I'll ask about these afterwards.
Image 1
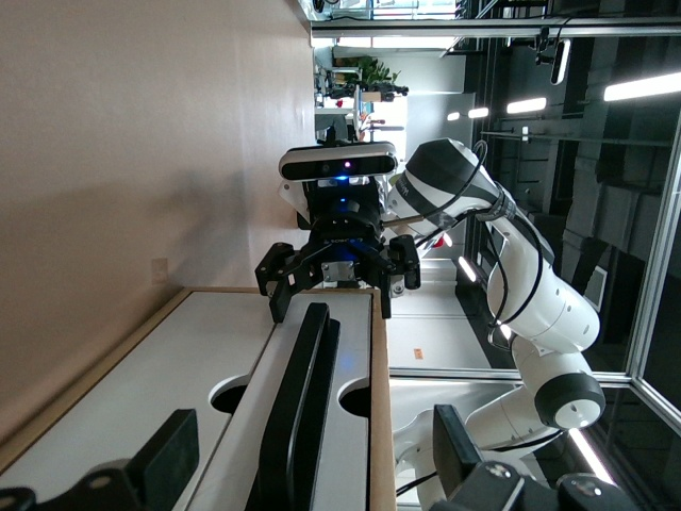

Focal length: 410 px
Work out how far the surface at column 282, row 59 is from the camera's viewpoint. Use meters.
0.898 m
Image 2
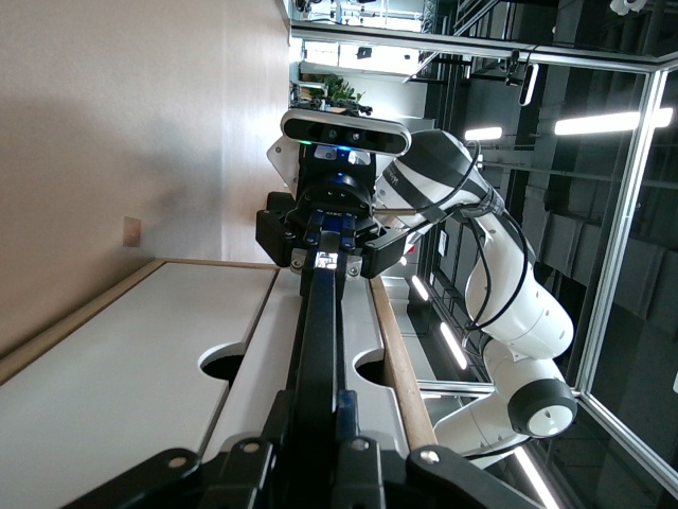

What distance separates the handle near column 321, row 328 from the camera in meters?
0.185 m
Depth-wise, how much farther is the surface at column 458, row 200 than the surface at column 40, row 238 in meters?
0.319 m
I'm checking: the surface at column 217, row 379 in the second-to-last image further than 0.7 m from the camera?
No
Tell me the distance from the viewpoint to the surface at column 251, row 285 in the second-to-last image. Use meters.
0.681 m
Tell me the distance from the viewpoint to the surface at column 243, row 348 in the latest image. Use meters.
0.245 m
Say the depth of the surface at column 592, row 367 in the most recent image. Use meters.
1.470 m
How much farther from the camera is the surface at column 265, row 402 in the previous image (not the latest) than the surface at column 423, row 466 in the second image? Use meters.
0.148 m
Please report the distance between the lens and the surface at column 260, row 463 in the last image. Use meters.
0.109 m
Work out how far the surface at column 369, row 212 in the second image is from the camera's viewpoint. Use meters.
0.339 m
